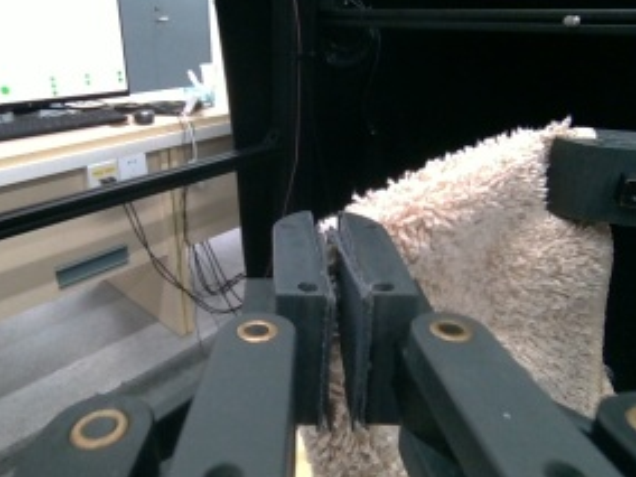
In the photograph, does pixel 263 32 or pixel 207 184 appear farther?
pixel 207 184

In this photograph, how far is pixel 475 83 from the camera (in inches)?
43.49

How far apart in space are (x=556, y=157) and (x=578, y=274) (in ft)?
0.133

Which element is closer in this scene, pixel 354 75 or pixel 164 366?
pixel 354 75

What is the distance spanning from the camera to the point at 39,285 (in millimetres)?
1238

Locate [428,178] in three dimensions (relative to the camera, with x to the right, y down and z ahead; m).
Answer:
(0.032, -0.018, 0.144)

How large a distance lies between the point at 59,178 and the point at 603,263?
4.072 ft

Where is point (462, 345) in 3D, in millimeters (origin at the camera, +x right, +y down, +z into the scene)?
(20, 15, 71)

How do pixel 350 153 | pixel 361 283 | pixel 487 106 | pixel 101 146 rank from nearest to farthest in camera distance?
pixel 361 283 < pixel 487 106 < pixel 101 146 < pixel 350 153

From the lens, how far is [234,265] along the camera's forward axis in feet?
6.177

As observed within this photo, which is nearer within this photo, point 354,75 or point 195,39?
point 354,75

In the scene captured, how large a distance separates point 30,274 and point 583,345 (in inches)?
52.63

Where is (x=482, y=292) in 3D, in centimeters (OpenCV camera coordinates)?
(5.4, 1.8, 16.8)

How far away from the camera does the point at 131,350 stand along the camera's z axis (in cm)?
159.0

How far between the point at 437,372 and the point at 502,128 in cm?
114.4

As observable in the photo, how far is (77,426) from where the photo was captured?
0.056 meters

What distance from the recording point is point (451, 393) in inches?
2.42

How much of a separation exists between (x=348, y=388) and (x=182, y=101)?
1.627m

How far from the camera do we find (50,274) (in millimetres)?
1253

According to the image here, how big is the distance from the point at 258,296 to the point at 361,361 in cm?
2.1

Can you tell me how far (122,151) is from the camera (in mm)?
1262

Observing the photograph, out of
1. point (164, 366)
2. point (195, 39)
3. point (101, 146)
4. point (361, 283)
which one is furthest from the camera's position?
point (195, 39)

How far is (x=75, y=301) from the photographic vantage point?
1837 millimetres
